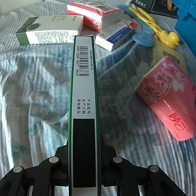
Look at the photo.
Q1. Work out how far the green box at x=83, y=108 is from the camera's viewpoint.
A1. Around 3.1 inches.

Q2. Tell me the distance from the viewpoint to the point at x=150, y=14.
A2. Around 15.2 inches.

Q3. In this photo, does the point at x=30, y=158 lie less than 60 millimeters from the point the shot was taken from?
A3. No.

